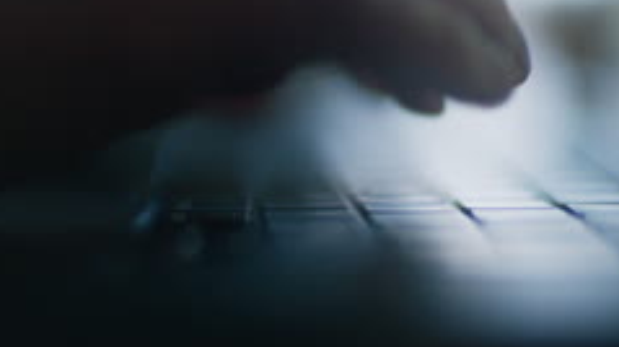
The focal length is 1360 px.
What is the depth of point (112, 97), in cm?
20.8
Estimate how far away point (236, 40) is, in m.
0.210
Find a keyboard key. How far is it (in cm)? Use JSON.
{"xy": [524, 216], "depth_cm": 22.0}
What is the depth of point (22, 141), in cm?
20.9
